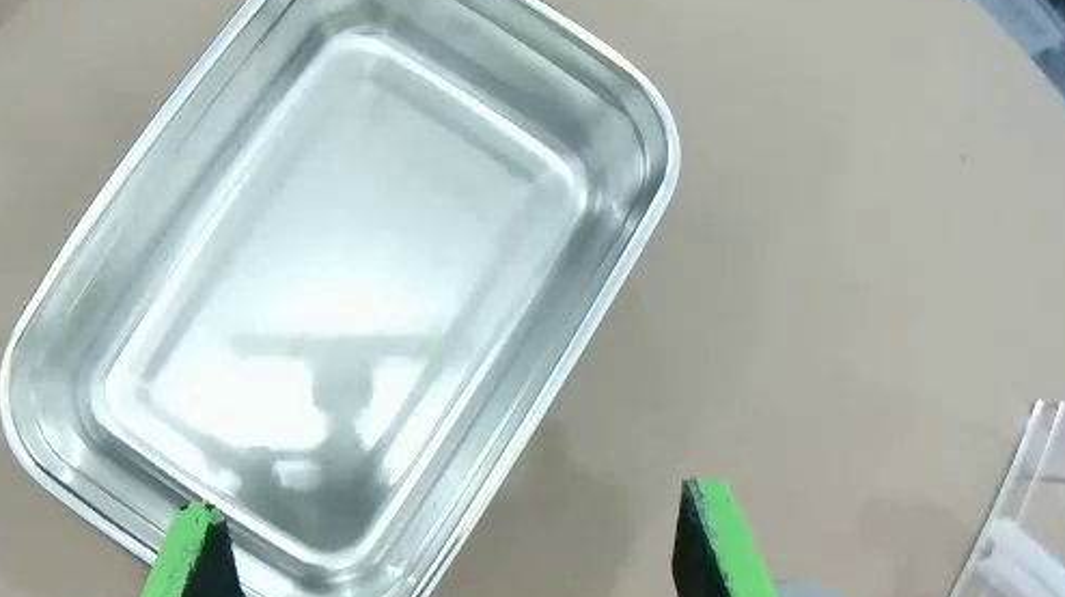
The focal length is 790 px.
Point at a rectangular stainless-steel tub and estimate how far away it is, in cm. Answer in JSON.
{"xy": [343, 270], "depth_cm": 25.2}
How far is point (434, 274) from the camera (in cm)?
25.6
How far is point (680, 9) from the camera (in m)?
0.278
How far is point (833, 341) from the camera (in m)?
0.275
